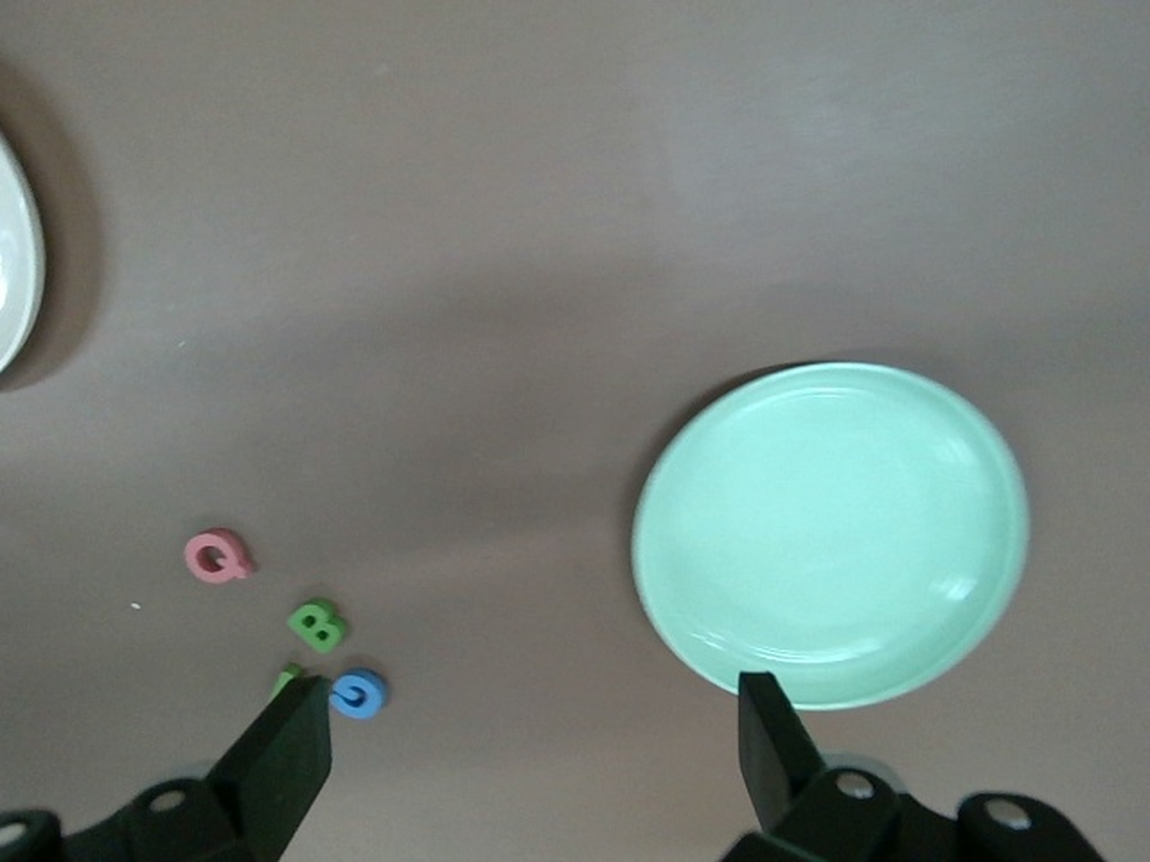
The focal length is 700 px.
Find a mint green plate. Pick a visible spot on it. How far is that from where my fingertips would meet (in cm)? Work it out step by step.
Where the fingertips would meet: at (533, 686), depth ≈ 16.4 cm
Mint green plate: at (832, 519), depth ≈ 38.1 cm
Ahead = object depth - fingertip depth = 38.1 - 16.4 = 21.7 cm
Right of the fingertips ≈ 15.0 cm
Down from the fingertips ≈ -1.2 cm
Straight-line distance = sqrt(ahead^2 + right^2 + down^2) = sqrt(21.7^2 + 15.0^2 + (-1.2)^2) = 26.4 cm
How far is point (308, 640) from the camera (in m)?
0.43
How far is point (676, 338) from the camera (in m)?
0.36
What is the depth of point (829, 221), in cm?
34.1
